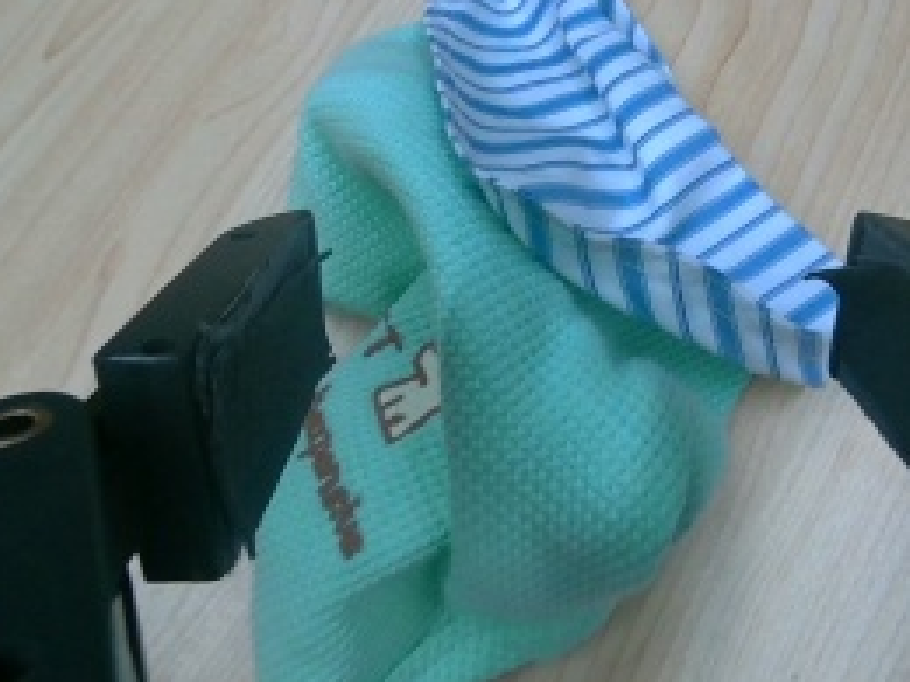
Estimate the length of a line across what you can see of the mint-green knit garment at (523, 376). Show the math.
Physical size ≈ 8.9 cm
Opposite edges: (347, 359), (737, 398)
Size in pixels = √((737 − 347)² + (398 − 359)²) = 392 px
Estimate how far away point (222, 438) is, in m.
0.07
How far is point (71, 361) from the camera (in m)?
0.20
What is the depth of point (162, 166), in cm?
22.0
